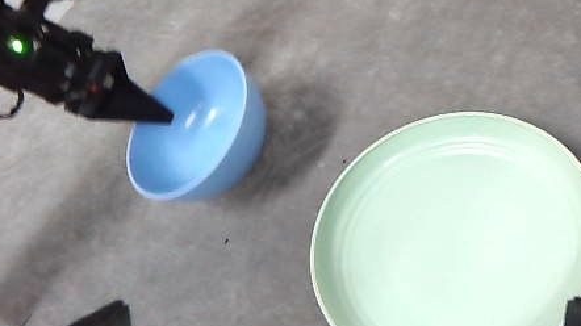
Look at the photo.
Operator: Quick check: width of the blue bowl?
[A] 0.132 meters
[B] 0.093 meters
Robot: A
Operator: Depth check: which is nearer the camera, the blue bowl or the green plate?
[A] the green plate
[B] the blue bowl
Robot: A
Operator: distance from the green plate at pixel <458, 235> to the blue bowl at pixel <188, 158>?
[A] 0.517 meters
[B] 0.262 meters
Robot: B
